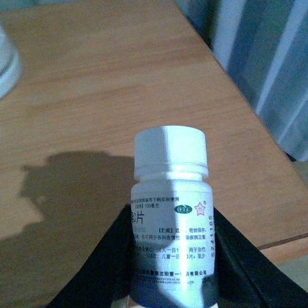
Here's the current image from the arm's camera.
Operator: What's the straight distance from pixel (51, 246) over to the nightstand at (101, 96)? I need it in mm. No need to be exact. Tell me briefly.
Robot: roughly 143 mm
Operator: What's the camera depth reading for the medicine bottle at (171, 212)? I need it in mm. No need to be exact. Answer in a sentence.
Robot: The medicine bottle at (171, 212) sits about 79 mm away.
Operator: depth check: the nightstand at (101, 96) vs pixel (51, 246), which is farther
Answer in a sentence.
Robot: That's the nightstand at (101, 96).
